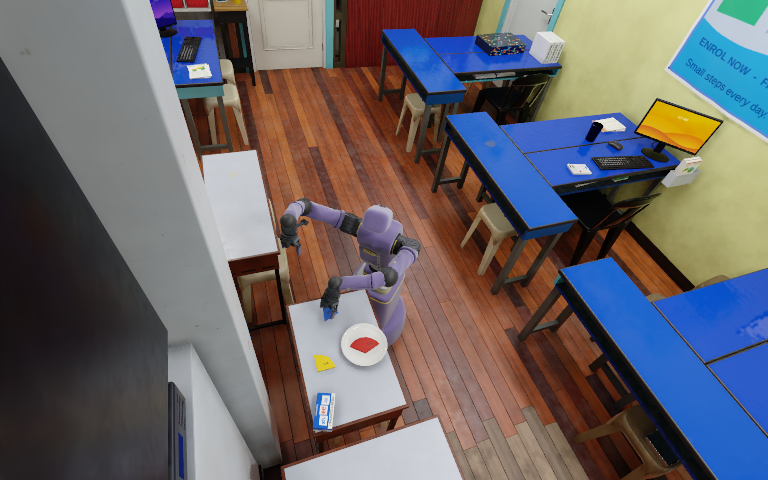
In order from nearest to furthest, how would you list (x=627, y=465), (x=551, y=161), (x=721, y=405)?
(x=721, y=405) → (x=627, y=465) → (x=551, y=161)

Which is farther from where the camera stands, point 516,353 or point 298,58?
point 298,58

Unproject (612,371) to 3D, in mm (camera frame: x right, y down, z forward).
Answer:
(1413, 813, 2492)

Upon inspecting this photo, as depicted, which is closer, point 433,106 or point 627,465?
point 627,465

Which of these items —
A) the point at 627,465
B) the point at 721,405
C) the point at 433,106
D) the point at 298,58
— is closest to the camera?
the point at 721,405

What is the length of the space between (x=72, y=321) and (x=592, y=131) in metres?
3.27

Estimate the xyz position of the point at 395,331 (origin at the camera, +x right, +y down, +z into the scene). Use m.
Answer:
(0.070, 0.561, 2.468)

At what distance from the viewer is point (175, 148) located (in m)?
0.61

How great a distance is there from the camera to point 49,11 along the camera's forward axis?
0.44 m

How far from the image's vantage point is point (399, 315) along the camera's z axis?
8.212ft

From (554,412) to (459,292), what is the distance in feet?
3.12

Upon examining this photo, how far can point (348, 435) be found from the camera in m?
2.21

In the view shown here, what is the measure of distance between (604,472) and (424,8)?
4.75 meters

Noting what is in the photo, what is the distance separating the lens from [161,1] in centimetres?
332.0

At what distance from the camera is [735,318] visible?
2071 mm

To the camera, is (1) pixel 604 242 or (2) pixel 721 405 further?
(1) pixel 604 242

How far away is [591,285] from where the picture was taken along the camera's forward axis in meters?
2.11

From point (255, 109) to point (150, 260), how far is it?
148.38 inches

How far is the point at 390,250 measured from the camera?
186.9 cm

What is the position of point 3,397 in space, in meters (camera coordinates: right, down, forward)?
(-0.283, 0.117, 0.300)

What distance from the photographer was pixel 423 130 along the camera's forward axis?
356.1cm

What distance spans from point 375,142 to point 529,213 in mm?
2007

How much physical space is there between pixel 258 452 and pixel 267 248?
945 mm
